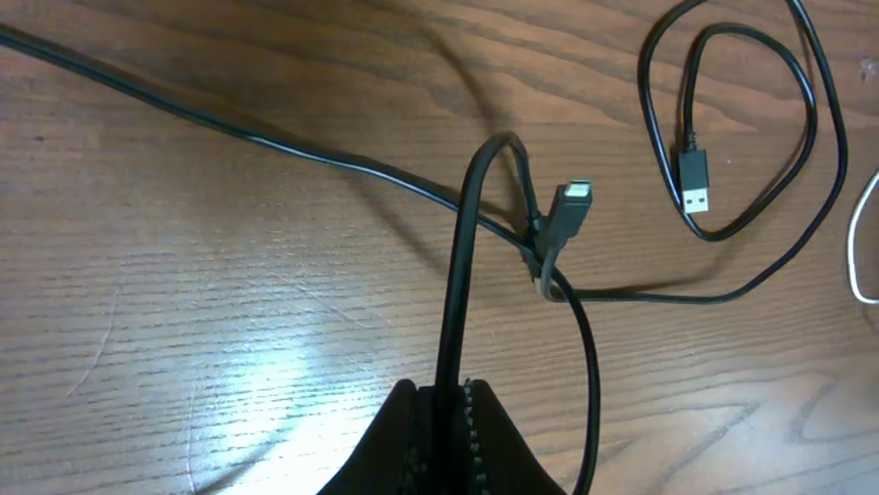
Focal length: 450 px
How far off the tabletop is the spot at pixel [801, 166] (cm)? 0.0
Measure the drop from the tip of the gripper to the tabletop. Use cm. 10.2
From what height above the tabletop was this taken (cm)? 18.6
